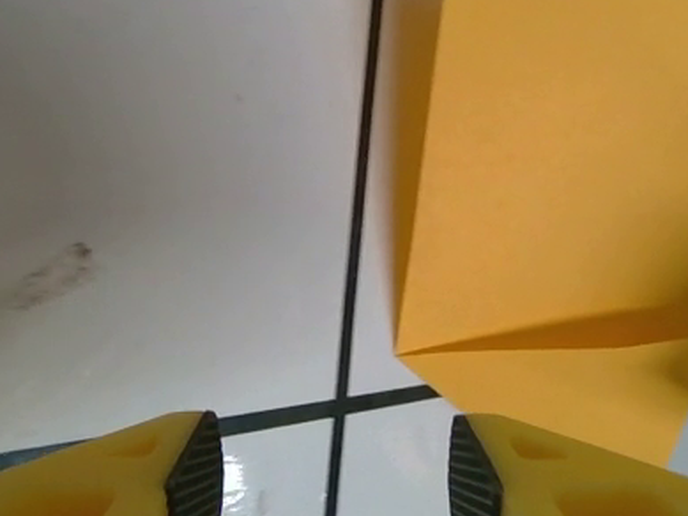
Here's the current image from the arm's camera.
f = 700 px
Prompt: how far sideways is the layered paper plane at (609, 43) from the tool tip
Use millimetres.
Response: Right: 61 mm

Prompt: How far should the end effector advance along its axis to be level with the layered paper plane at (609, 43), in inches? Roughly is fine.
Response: 3 in

